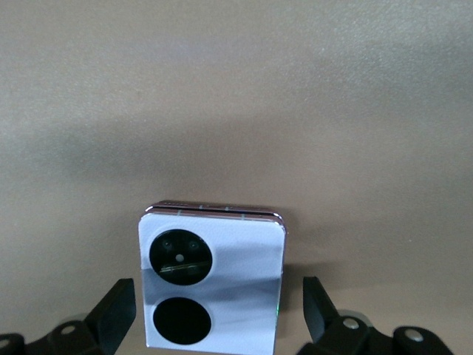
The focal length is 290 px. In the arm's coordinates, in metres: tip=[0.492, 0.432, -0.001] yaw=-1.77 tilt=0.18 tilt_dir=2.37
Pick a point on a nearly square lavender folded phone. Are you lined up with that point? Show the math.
Nearly square lavender folded phone: at (211, 285)
Spot straight below the gripper: (219, 282)
Error right in the image ≈ -0.001 m
Error up in the image ≈ 0.011 m
Image right, in the arm's axes = (cos(yaw), sin(yaw)) = (cos(-1.77), sin(-1.77)) = (-0.198, -0.980)
Image up, in the arm's axes = (-sin(yaw), cos(yaw)) = (0.980, -0.198)
Move = error right × image right + error up × image up = -0.001 × (-0.198, -0.980) + 0.011 × (0.980, -0.198) = (0.011, -0.001) m
Target = tip + move = (0.492, 0.432) + (0.011, -0.001) = (0.503, 0.431) m
Length of the move = √(0.011² + (-0.001)²) = 0.011 m
Lined up (within 0.02 m)? 0.011 < 0.02, so yes
